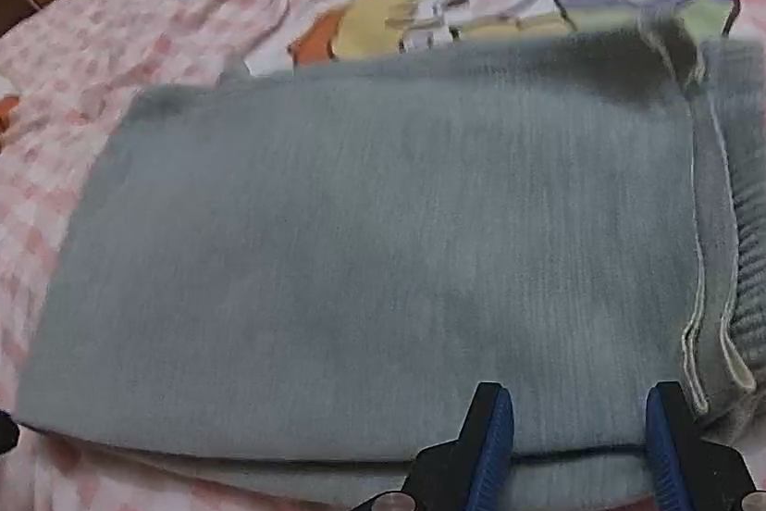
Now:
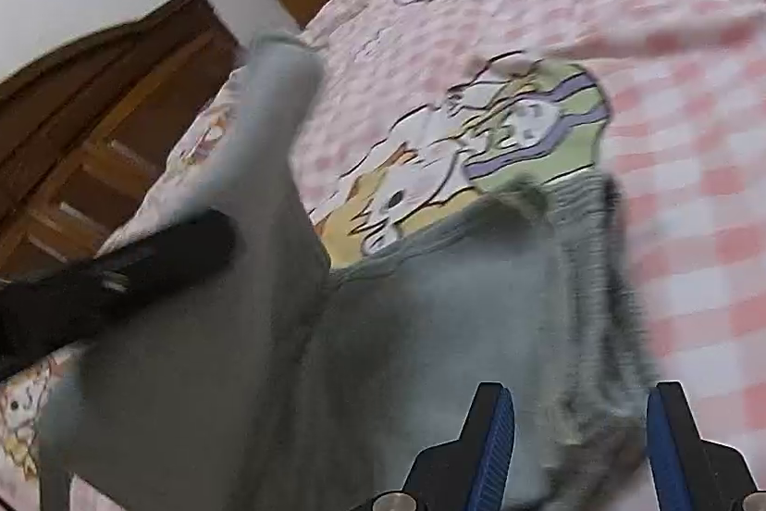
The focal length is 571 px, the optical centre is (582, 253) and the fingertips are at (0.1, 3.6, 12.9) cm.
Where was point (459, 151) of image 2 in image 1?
out of view
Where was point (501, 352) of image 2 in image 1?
[615, 223]
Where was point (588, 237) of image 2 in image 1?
[751, 117]
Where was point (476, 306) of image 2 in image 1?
[576, 154]
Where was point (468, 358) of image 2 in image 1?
[562, 219]
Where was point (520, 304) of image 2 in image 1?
[643, 168]
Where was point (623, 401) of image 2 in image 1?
out of view
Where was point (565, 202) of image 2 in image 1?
[714, 67]
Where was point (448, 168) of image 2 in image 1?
out of view
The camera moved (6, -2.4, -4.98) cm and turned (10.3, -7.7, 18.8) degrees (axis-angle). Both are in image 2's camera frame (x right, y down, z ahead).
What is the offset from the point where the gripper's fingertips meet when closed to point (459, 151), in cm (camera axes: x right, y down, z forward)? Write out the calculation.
Match in image 1: out of view, so can't triangulate
Depth ≈ 35.4 cm
Right of the camera ≈ -7.9 cm
Down from the camera ≈ -6.5 cm
Offset = (right, down, depth) − fingertips = (-7.9, -6.5, 35.4) − (0.1, 3.6, 12.9) = (-8.0, -10.1, 22.5) cm
Would closing now pinch that exact spot? no
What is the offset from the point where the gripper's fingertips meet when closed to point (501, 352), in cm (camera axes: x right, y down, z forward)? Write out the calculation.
Match in image 1: (615, 223)
Lens distortion: small
Corrected for the turn = (615, 223) rotated by (-10.3, 7.7, -18.8) degrees = (697, 303)
Parallax in x = 697 − 501 = 196 px
Pixels from centre = 697 − 582 = 115 px
Depth = (focal length × move right − pixels from centre × move ahead) / parallax = (571 × 6 − 115 × (-4.98)) / 196 = (3426 − (-572.7)) / 196 = 3998.7 / 196 = 20.4 cm
Right of the camera = (x − centre x) × depth / focal length = (501 − 582) × 20.4 / 571 = -2.9 cm
Down from the camera = (y − centre y) × depth / focal length = (352 − 253) × 20.4 / 571 = 3.5 cm
Offset = (right, down, depth) − fingertips = (-2.9, 3.5, 20.4) − (0.1, 3.6, 12.9) = (-3.0, -0.1, 7.5) cm
Would closing now pinch that exact spot? no
